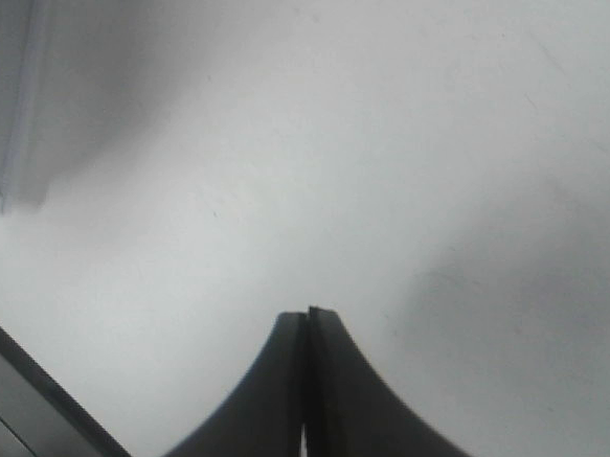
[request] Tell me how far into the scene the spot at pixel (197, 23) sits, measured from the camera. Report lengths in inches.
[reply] about 10.1 in
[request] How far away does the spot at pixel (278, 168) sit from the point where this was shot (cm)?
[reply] about 24.8 cm
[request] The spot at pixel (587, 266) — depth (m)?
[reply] about 0.227 m
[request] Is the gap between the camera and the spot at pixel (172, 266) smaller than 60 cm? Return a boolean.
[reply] true
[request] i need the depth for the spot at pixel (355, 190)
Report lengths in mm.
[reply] about 242 mm
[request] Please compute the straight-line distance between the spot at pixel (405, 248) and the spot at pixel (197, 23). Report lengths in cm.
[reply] about 15.0 cm
